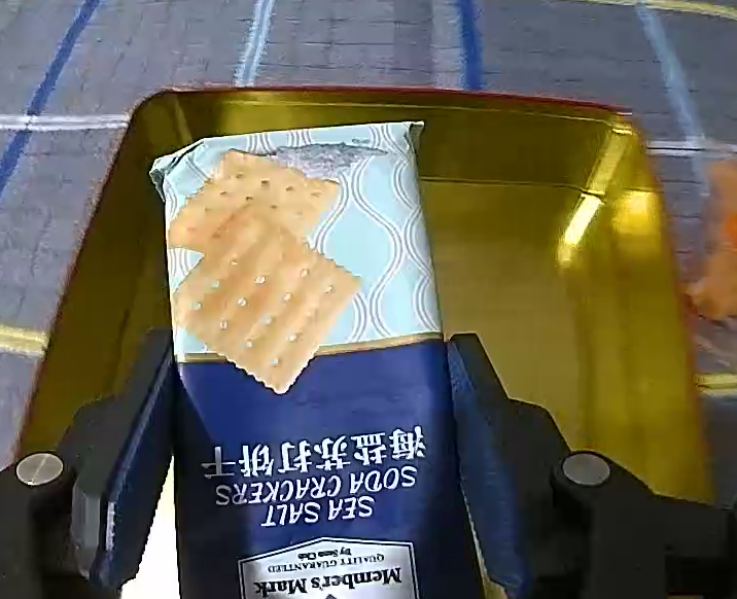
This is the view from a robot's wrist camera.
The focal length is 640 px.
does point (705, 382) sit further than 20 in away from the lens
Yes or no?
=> no
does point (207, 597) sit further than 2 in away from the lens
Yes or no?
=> yes
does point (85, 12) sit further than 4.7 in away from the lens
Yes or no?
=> yes
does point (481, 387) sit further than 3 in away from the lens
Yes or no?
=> yes
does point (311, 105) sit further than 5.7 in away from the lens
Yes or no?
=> yes
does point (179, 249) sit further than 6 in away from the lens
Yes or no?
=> no
